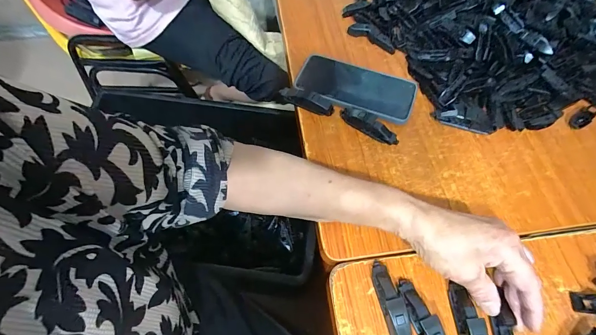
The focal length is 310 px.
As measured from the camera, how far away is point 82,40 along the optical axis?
77.7 cm

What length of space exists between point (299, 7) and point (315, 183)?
0.498m

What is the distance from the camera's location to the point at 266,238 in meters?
0.768

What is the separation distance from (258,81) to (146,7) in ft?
0.922

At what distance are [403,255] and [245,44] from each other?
2.004 feet

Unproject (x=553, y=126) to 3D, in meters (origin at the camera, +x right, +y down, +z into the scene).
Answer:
(0.349, -0.056, 0.423)

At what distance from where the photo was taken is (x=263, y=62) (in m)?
0.760

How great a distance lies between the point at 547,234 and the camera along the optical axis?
0.356 meters

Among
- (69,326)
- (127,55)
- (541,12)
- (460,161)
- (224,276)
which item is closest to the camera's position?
(69,326)

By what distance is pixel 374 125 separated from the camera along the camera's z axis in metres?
0.405

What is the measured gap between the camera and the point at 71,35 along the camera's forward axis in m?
0.767

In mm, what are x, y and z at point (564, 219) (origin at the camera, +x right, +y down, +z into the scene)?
(315, 61, 366)

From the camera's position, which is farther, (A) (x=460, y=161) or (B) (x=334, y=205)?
(A) (x=460, y=161)

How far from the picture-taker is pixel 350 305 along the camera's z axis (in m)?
0.311

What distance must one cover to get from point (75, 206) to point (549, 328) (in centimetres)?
43.2

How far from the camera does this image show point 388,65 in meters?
0.484

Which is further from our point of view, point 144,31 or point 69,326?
point 144,31

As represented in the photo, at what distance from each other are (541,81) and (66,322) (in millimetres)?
586

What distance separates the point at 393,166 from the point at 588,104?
12.25 inches

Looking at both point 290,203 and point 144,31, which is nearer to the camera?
point 290,203

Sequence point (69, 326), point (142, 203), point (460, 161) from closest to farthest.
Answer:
1. point (69, 326)
2. point (142, 203)
3. point (460, 161)

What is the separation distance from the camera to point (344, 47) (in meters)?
0.516

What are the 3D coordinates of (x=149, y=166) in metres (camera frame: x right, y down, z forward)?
(-0.117, -0.001, 0.244)
